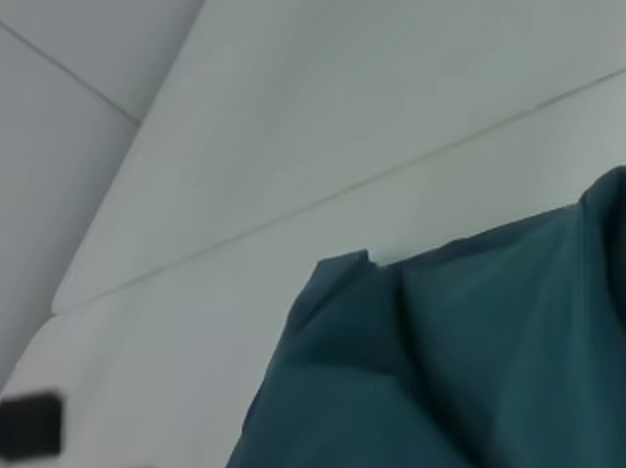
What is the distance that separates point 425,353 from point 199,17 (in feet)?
2.359

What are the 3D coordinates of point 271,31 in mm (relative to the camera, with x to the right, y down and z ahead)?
(-33, -159, 941)

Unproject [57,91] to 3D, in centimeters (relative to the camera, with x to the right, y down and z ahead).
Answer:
(-22.4, -12.6, 106.0)

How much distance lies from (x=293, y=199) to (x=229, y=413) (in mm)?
149

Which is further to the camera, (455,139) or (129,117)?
(129,117)

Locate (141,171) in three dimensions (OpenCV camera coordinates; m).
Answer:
(-0.142, -0.052, 1.001)

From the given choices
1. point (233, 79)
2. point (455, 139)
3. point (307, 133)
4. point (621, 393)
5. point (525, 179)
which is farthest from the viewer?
point (233, 79)

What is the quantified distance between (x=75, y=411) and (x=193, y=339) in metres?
0.133

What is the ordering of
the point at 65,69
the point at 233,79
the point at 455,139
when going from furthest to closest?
the point at 65,69
the point at 233,79
the point at 455,139

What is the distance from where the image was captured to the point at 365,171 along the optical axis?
65.2cm

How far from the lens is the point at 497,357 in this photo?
45.9 centimetres

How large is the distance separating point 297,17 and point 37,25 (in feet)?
0.910

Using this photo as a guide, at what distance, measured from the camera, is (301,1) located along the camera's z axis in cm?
92.3

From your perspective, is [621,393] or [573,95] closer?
[621,393]

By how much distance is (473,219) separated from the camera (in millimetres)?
533

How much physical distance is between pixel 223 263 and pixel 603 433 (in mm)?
395

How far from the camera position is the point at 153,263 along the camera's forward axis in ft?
2.768

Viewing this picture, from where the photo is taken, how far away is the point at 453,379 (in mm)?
473

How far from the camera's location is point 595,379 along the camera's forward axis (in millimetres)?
388

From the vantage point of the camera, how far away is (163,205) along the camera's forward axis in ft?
2.960

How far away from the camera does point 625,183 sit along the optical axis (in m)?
0.417

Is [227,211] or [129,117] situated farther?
[129,117]

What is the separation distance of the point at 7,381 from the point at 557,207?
0.594 m
